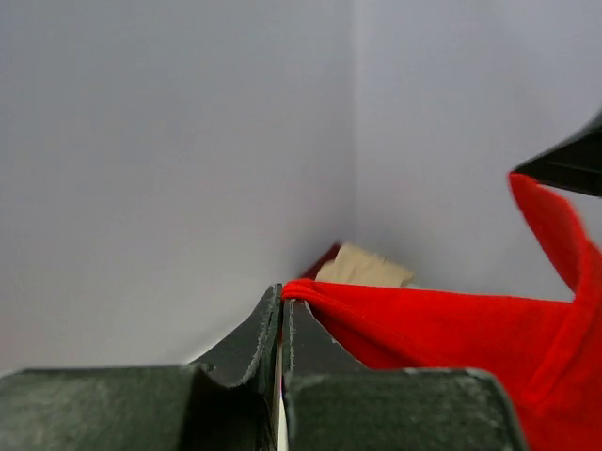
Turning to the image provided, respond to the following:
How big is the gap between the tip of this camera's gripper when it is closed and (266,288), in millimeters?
859

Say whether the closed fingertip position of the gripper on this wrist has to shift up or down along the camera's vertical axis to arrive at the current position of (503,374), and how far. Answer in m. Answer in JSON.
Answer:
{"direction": "down", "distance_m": 0.045}

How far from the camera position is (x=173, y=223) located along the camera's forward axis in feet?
2.386

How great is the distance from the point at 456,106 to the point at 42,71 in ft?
2.523

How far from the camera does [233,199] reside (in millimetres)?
811

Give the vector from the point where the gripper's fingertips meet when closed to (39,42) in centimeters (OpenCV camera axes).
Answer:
(-35.4, -27.5, 34.2)

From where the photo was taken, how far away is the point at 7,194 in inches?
20.55

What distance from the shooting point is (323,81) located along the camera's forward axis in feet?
2.894

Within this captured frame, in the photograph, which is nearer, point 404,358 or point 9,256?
point 404,358

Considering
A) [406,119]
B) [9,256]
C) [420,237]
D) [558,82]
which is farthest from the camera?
[420,237]

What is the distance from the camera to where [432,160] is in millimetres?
914

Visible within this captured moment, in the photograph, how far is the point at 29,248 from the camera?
565 millimetres

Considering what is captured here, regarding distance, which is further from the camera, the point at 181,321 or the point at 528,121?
the point at 181,321

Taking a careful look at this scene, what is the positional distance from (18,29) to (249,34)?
370 mm

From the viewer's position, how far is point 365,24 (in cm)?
89.8

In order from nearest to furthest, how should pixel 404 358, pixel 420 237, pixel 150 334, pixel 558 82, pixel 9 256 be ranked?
pixel 404 358
pixel 9 256
pixel 558 82
pixel 150 334
pixel 420 237

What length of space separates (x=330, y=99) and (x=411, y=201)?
35.2cm

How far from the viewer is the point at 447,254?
38.98 inches

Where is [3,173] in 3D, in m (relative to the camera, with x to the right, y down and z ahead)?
(-0.427, -0.078, 0.510)

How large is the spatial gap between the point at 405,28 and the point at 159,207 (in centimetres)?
66.6

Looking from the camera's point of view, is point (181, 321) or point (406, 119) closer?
point (181, 321)

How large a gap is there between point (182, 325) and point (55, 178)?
416mm

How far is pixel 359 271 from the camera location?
935 millimetres

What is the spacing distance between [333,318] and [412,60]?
2.822ft

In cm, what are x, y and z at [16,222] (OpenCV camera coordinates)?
(-43.4, -0.9, 54.1)

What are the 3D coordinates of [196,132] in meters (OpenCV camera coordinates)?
(-0.211, -0.184, 0.694)

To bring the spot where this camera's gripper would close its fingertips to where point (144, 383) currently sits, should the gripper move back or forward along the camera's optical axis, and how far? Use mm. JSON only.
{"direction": "back", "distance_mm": 115}
